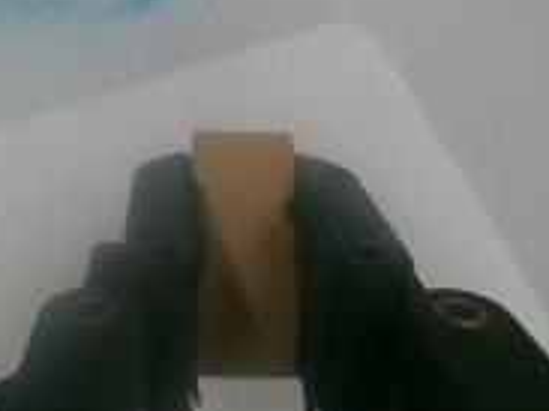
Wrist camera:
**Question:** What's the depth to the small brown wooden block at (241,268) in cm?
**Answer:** 9.7

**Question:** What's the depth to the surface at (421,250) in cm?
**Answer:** 16.3

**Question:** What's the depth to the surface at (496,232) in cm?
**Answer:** 16.9

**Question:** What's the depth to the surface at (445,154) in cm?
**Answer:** 17.5

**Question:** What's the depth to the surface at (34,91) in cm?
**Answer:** 15.7

